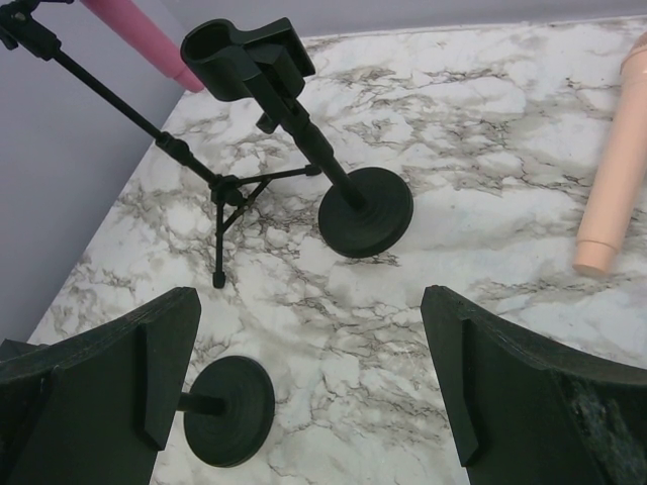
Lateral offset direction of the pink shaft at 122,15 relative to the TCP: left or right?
Left
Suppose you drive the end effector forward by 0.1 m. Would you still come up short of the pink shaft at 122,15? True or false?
True
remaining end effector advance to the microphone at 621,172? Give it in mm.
167 mm
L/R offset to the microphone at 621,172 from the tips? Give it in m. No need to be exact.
Right by 0.25 m
